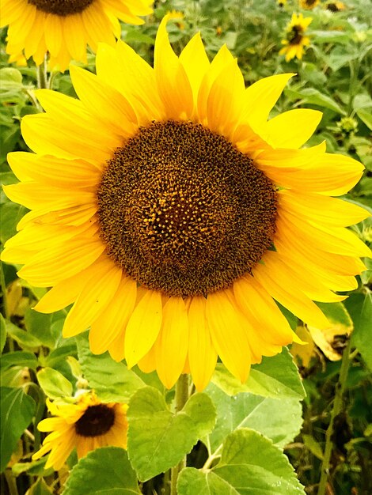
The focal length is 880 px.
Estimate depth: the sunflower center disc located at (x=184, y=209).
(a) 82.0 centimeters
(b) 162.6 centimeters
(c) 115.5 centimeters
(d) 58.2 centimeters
(d) 58.2 centimeters
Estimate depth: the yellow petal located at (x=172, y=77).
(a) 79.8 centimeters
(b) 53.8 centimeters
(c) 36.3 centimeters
(b) 53.8 centimeters
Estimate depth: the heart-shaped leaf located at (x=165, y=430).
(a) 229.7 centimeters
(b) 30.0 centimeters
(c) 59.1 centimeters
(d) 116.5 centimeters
(c) 59.1 centimeters
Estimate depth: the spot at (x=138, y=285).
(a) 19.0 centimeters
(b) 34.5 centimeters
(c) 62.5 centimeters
(c) 62.5 centimeters
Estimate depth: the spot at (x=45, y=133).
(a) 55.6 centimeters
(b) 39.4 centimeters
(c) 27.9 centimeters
(a) 55.6 centimeters
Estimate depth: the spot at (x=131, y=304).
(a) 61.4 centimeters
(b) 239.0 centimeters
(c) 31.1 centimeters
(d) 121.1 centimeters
(a) 61.4 centimeters
